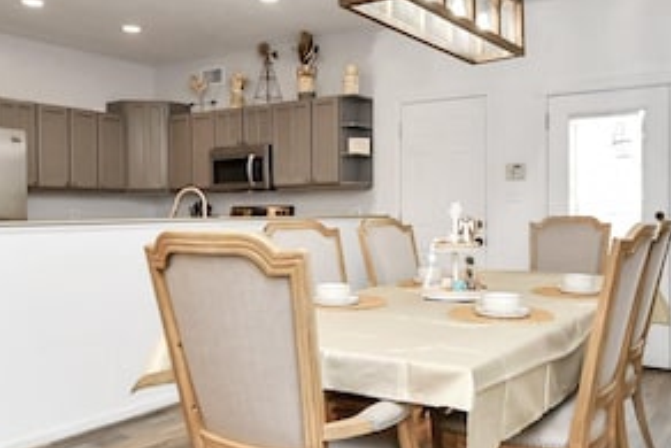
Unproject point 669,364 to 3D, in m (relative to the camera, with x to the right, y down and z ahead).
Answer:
(2.30, 0.96, 4.48)

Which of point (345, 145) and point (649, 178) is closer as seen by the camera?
point (649, 178)

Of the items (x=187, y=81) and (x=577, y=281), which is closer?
(x=577, y=281)

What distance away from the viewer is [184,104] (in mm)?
7176

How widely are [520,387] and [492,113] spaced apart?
12.1 feet

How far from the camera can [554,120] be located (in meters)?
4.90

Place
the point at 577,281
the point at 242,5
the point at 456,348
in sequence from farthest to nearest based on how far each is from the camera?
the point at 242,5, the point at 577,281, the point at 456,348

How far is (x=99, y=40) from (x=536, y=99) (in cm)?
407

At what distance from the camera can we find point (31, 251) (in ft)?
11.0

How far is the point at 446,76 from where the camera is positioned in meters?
5.45

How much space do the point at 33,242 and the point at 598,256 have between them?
9.43 feet

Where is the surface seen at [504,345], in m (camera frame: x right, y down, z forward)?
(0.46, 0.33, 1.81)

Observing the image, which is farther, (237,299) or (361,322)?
(361,322)

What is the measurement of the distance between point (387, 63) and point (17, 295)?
3.62 metres

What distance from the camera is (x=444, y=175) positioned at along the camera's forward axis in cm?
550

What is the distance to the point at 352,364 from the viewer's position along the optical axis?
68.9 inches

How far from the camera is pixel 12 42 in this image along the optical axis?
642cm

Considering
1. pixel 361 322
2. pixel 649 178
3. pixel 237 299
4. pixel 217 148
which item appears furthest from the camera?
pixel 217 148

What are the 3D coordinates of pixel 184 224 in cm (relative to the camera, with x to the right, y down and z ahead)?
(-88, 0, 416)

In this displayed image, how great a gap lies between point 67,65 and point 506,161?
4378 mm

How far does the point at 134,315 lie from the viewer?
3.82 m

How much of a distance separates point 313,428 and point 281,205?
513 centimetres

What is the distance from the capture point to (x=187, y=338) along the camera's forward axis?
1643 millimetres
